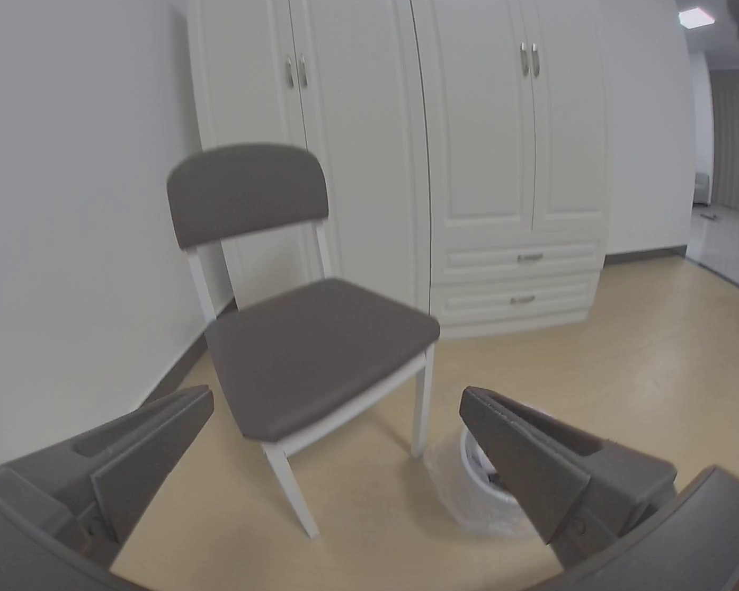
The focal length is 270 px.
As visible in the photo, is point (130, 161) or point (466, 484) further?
point (130, 161)

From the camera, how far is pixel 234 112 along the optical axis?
2.392ft

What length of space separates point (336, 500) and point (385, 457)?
17.6 centimetres

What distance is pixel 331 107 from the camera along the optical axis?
0.742 m

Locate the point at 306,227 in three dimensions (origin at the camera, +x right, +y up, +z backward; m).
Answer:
(-0.222, 0.238, -0.931)

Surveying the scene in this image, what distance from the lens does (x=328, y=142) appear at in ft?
2.618

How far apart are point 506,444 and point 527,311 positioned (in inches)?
48.10

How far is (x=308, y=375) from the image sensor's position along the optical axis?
0.404 meters

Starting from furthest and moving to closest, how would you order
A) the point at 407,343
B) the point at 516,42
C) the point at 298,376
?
the point at 516,42 → the point at 407,343 → the point at 298,376

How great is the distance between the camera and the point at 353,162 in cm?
83.1

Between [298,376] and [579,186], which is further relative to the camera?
[579,186]

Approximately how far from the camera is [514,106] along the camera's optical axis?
0.740m

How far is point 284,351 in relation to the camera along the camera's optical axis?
45.8cm

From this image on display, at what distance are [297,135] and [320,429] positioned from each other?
83.9cm

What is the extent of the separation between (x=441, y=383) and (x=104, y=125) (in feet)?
4.611

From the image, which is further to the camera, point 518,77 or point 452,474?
point 518,77

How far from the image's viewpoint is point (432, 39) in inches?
25.17

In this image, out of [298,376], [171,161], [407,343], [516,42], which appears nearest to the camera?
[298,376]

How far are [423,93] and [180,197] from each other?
76.9 centimetres

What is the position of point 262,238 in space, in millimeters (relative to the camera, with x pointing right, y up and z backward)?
(-394, 206, -945)

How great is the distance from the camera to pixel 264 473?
65.7 cm

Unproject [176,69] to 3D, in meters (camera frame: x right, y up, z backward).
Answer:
(-0.823, 0.969, -0.758)

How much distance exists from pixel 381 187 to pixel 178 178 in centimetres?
62.5
